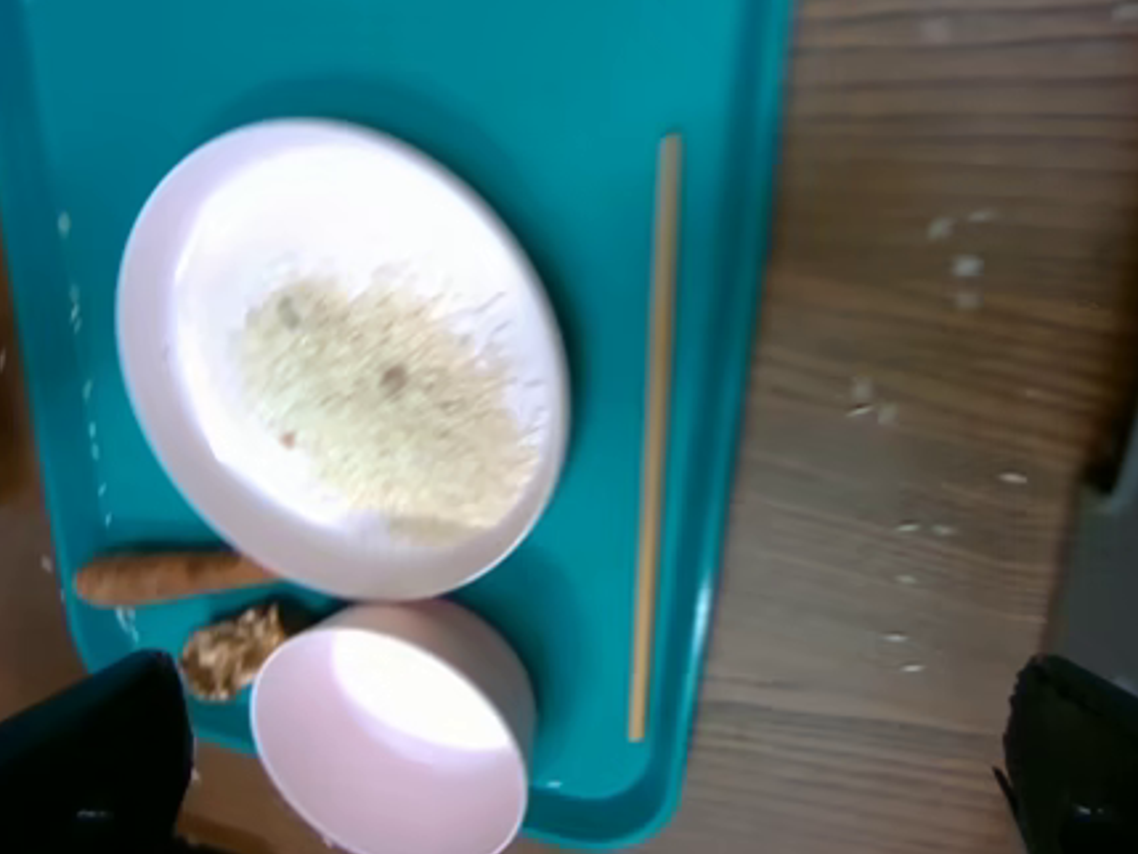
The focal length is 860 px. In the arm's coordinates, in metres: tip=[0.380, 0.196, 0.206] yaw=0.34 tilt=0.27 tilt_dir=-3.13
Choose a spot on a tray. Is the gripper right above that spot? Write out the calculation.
Tray: pixel (529, 38)
Where the gripper would land: (753, 293)
Gap right in the image ~ -0.079 m
Gap up in the image ~ 0.077 m
Image right, in the arm's axes = (cos(yaw), sin(yaw)) = (cos(0.34), sin(0.34)) = (0.943, 0.333)
Image up, in the arm's axes = (-sin(yaw), cos(yaw)) = (-0.333, 0.943)
Move = gap right * image right + gap up * image up = -0.079 * (0.943, 0.333) + 0.077 * (-0.333, 0.943) = (-0.100, 0.046) m
New position = tip + move = (0.380, 0.196) + (-0.100, 0.046) = (0.280, 0.242) m
Distance to move = sqrt((-0.100)**2 + 0.046**2) = 0.110 m
Lined up (within 0.02 m)? 0.110 >= 0.02, so no
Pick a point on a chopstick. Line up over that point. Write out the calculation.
Chopstick: pixel (669, 165)
Where the gripper would land: (753, 293)
Gap right in the image ~ -0.030 m
Gap up in the image ~ 0.038 m
Image right, in the arm's axes = (cos(yaw), sin(yaw)) = (cos(0.34), sin(0.34)) = (0.943, 0.333)
Image up, in the arm's axes = (-sin(yaw), cos(yaw)) = (-0.333, 0.943)
Move = gap right * image right + gap up * image up = -0.030 * (0.943, 0.333) + 0.038 * (-0.333, 0.943) = (-0.041, 0.026) m
New position = tip + move = (0.380, 0.196) + (-0.041, 0.026) = (0.339, 0.222) m
Distance to move = sqrt((-0.041)**2 + 0.026**2) = 0.049 m
Lined up to begin with (within 0.02 m)? 0.049 >= 0.02, so no
